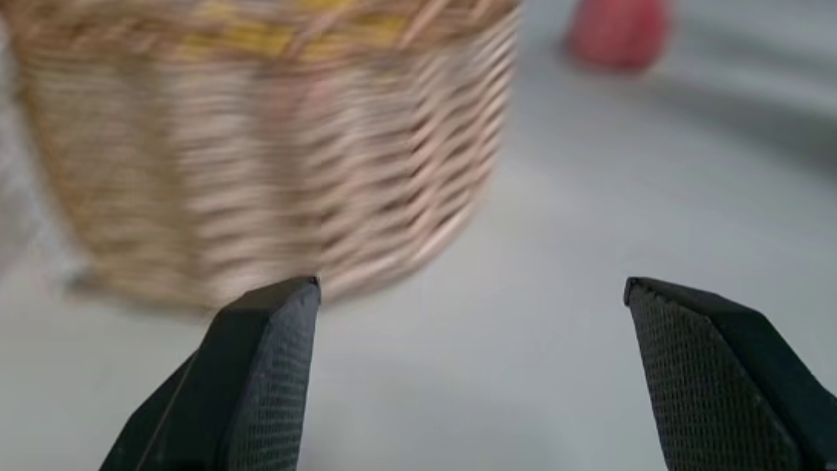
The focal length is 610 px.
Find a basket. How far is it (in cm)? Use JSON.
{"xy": [263, 69], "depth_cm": 15.5}
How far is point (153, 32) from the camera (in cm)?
14.6
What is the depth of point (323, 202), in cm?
18.9
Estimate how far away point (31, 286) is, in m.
0.211
